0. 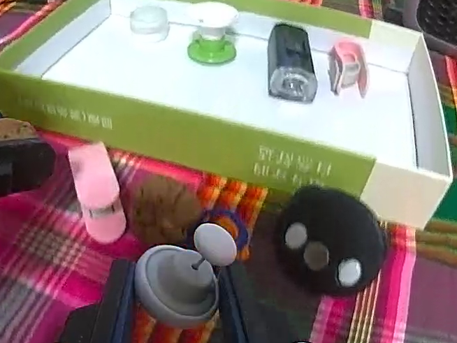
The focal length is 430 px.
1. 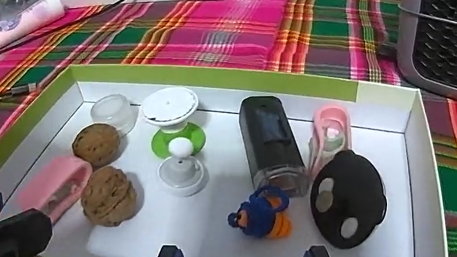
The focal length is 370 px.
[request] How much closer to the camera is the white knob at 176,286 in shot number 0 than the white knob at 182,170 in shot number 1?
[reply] 75 millimeters
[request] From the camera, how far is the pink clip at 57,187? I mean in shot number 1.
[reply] ~176 millimeters
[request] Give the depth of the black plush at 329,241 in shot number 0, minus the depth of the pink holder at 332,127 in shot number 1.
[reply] -44 millimeters
